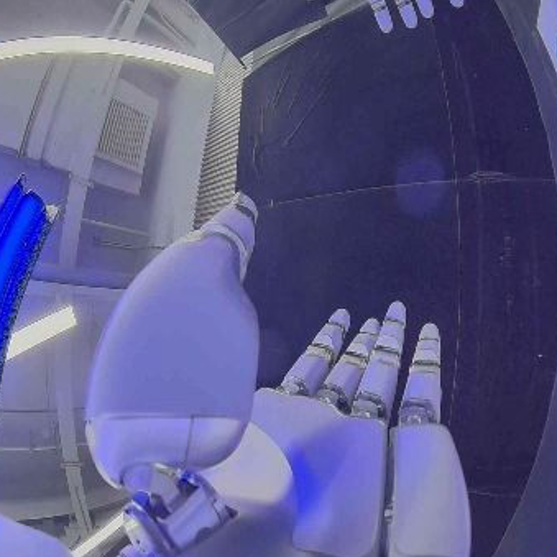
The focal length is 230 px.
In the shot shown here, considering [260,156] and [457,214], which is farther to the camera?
[260,156]

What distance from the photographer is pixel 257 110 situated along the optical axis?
1103 millimetres

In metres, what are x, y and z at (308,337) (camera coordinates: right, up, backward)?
(0.113, -0.180, -0.832)

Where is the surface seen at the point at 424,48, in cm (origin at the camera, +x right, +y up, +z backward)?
(56.3, 68.1, -55.2)

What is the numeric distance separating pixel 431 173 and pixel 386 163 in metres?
0.16

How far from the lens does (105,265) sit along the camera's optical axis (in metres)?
1.43

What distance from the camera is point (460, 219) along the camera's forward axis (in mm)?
514

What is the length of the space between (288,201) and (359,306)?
1.549ft

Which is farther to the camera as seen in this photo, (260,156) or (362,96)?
(260,156)

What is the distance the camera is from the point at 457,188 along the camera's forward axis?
1.703 feet

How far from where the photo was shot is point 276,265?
96.2 centimetres

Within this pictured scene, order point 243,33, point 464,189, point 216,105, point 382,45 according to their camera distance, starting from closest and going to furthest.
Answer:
point 464,189
point 382,45
point 243,33
point 216,105

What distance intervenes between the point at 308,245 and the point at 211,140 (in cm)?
106.4

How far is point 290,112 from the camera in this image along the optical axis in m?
0.95

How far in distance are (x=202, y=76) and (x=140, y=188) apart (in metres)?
0.98

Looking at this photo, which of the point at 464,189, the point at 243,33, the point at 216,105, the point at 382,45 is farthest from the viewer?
the point at 216,105

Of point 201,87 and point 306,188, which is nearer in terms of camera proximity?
point 306,188

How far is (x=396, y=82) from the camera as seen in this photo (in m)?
0.64

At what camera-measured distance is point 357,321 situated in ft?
2.33

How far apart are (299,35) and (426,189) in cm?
97.8

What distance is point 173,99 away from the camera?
169.9 cm

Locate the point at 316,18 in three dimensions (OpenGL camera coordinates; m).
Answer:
(0.211, 1.077, -0.836)

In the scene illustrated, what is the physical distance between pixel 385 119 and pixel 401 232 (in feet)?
1.14
